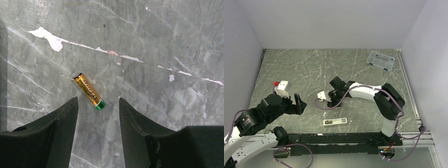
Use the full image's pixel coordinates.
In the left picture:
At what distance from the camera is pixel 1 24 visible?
0.133m

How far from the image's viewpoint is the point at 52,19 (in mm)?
138

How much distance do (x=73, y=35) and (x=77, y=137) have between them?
4.40 inches

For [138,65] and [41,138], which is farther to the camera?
[138,65]

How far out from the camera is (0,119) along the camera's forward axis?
0.157 metres

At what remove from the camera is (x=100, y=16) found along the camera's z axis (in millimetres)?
143

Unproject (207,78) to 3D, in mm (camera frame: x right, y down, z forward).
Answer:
(106, -6, 174)

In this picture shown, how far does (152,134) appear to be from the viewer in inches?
2.71

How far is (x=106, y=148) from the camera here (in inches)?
7.16

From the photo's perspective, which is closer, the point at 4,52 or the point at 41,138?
the point at 41,138

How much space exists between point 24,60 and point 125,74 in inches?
4.02

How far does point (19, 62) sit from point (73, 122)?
8.1 centimetres

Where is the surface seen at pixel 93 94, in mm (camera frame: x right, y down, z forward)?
(-19, 10, 153)

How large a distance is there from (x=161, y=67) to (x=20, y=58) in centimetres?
14.4

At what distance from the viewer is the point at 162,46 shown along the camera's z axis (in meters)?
0.158

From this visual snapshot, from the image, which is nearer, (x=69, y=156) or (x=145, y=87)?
(x=69, y=156)

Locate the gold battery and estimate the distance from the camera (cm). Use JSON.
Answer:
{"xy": [89, 92], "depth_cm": 15.1}

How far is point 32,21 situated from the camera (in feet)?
0.447
